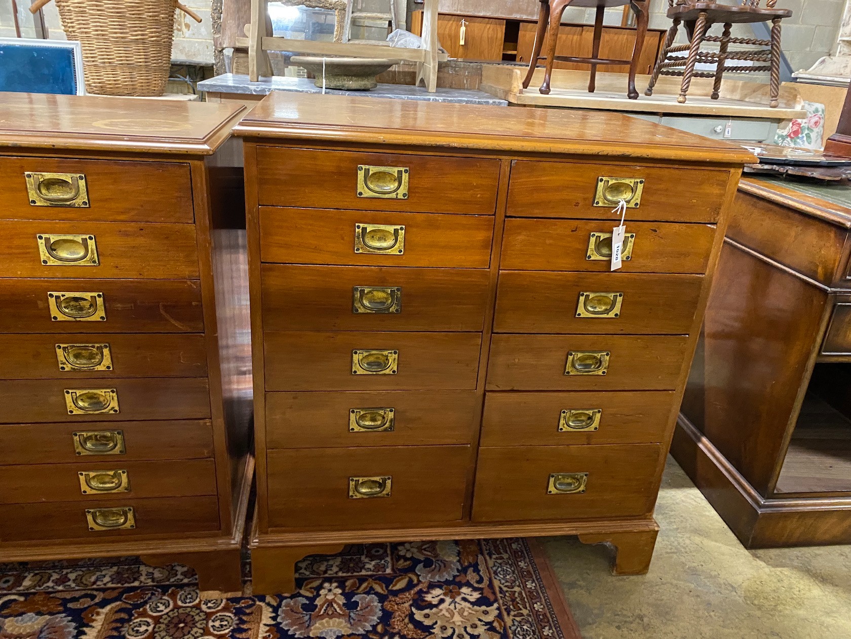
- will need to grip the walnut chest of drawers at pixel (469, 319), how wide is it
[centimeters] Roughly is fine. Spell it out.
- One hundred nine centimetres.
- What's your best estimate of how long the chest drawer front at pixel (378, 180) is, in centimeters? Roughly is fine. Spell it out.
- Forty-two centimetres.
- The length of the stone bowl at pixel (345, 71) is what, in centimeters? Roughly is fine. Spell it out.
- Thirty-one centimetres.
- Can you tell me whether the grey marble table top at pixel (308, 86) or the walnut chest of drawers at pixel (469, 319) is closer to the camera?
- The walnut chest of drawers.
